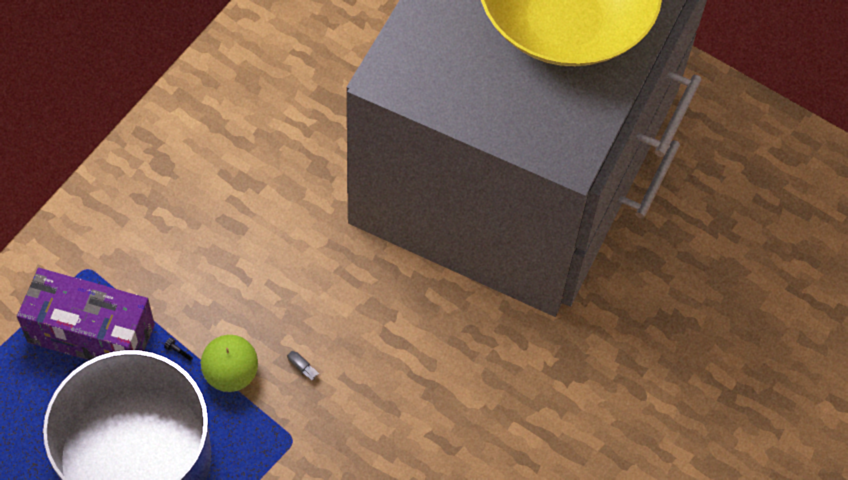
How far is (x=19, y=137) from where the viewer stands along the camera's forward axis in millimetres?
3087

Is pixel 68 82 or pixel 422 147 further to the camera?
pixel 68 82

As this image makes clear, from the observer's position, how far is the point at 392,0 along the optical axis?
2157 millimetres

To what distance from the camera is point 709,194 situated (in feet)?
6.700

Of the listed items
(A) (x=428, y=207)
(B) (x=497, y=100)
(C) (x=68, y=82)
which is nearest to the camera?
(B) (x=497, y=100)

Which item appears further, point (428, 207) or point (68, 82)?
point (68, 82)

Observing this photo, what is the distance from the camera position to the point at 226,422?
1.884m

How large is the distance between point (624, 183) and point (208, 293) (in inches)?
19.45

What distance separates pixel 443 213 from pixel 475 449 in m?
0.264

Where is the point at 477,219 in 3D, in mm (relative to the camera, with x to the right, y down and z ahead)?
(58, -22, 1849)

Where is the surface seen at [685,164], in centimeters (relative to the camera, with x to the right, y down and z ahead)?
(31.8, -9.2, 206.0)

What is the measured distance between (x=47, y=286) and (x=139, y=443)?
201 millimetres

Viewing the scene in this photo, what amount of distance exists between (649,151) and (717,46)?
123.1 centimetres

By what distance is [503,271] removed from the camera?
192.3 cm

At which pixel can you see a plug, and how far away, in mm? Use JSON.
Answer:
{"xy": [302, 366], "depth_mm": 1903}

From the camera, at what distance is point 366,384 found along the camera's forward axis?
1.912 meters

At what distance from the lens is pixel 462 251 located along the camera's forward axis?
1.929m

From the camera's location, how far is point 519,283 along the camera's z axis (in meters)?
1.930
